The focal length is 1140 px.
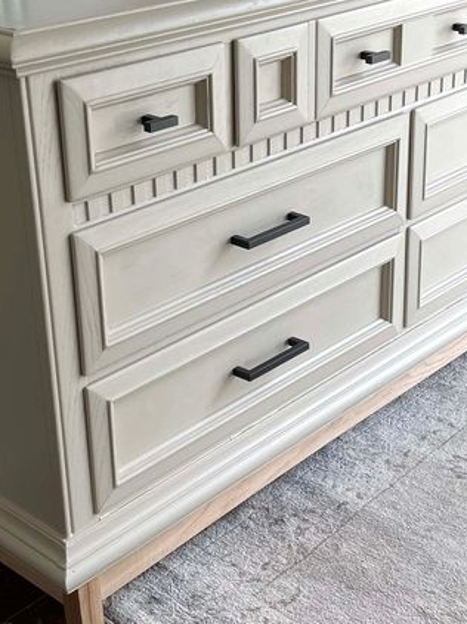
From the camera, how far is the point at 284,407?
1.86 metres

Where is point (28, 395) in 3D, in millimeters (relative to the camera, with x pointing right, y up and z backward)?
(-272, -110, -1526)

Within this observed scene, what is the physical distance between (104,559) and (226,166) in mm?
573

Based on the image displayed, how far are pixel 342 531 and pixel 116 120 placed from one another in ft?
2.82

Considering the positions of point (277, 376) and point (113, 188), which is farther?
point (277, 376)

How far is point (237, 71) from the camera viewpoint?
1545 mm

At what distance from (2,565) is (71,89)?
35.1 inches

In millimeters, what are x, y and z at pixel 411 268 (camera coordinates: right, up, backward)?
(322, 79, -2041)

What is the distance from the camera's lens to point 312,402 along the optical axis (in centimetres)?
191

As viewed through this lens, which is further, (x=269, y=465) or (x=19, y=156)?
(x=269, y=465)

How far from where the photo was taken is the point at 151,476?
65.1 inches

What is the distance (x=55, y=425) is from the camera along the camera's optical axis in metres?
1.50

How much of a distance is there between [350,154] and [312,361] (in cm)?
35

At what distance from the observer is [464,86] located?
2.03m

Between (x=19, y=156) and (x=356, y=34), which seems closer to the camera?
(x=19, y=156)

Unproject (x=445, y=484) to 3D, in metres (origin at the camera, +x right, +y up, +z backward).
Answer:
(0.38, -0.31, -2.04)

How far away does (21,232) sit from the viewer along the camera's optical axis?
4.60 ft

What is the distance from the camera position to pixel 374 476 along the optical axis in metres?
2.07

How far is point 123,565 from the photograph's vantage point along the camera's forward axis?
1.67 m

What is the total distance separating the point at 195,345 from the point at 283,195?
10.6 inches

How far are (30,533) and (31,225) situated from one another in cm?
48
